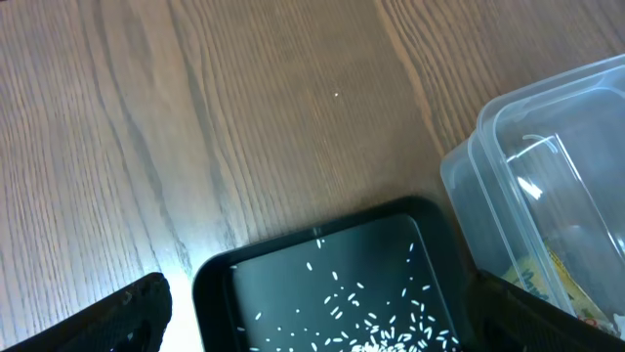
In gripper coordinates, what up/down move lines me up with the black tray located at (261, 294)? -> Down 12.5 cm.
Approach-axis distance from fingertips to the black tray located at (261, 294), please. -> Roughly 11.7 cm.
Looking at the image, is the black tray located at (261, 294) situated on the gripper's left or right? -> Left.
